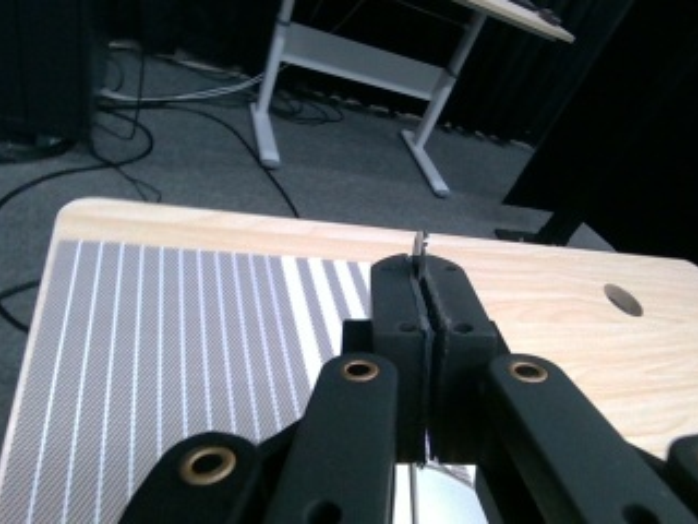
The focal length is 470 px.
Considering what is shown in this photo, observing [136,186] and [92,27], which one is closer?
[92,27]

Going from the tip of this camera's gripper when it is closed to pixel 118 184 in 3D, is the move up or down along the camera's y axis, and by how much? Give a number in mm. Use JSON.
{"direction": "up", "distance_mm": 225}

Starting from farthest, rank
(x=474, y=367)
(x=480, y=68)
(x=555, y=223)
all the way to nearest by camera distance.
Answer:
1. (x=480, y=68)
2. (x=555, y=223)
3. (x=474, y=367)

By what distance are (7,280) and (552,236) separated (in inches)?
66.46

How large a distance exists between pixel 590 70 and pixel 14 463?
1.675 metres

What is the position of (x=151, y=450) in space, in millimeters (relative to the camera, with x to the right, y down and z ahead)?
(-100, 96, 243)

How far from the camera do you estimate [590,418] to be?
0.059 m

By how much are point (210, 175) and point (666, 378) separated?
137.2cm

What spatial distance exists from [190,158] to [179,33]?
712 millimetres

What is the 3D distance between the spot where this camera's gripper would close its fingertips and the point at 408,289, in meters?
0.016

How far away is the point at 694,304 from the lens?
0.576 metres

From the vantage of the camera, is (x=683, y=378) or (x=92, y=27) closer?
(x=683, y=378)

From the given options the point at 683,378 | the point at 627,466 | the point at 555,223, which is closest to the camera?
the point at 627,466

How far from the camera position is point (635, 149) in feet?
5.245

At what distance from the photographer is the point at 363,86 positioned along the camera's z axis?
7.481 ft

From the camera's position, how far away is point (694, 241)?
4.510 ft

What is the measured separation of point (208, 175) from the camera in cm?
152.1

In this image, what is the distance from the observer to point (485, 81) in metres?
2.387

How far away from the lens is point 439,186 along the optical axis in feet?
6.390

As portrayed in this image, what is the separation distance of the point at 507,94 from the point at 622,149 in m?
1.074

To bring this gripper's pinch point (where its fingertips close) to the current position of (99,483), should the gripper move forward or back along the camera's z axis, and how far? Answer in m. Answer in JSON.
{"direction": "forward", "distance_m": 0.113}

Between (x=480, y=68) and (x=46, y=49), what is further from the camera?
(x=480, y=68)

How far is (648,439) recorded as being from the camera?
369 millimetres

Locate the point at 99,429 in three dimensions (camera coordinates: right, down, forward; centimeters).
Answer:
(-12.6, 8.4, 24.2)

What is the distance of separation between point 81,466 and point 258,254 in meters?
0.188

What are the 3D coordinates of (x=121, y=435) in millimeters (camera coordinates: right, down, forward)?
(-115, 88, 243)

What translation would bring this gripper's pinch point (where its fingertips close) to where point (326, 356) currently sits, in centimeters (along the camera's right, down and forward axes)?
(-3.1, 5.8, 21.1)
